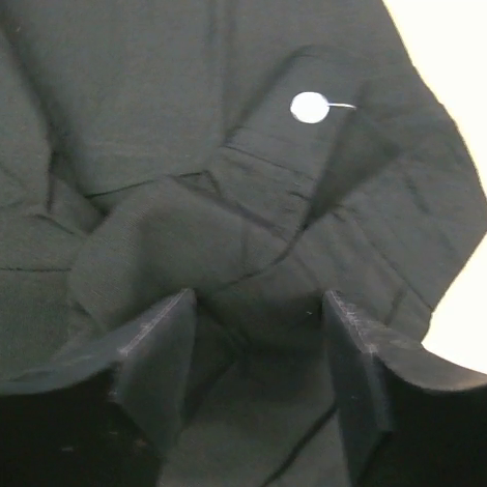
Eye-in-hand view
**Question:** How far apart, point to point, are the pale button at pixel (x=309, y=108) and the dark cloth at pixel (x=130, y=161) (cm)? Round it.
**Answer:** 7

